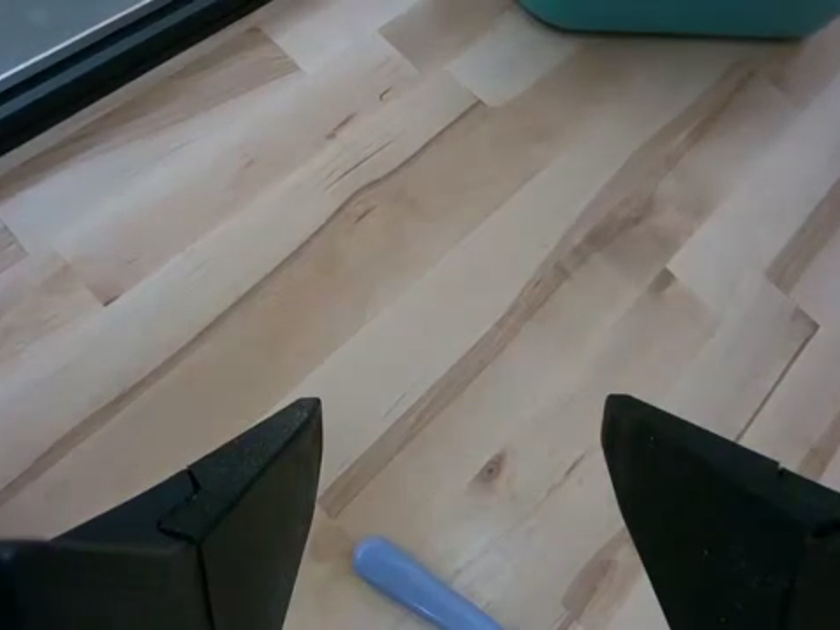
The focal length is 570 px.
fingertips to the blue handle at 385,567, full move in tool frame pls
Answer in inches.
It's 0.9 inches to the left, 5.0 inches down and 3.7 inches forward.
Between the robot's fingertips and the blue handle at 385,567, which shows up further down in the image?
The blue handle at 385,567 is further down in the image.
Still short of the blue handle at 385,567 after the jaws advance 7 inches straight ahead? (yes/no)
No
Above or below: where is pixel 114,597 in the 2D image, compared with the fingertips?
In the 2D image, pixel 114,597 is below the fingertips.
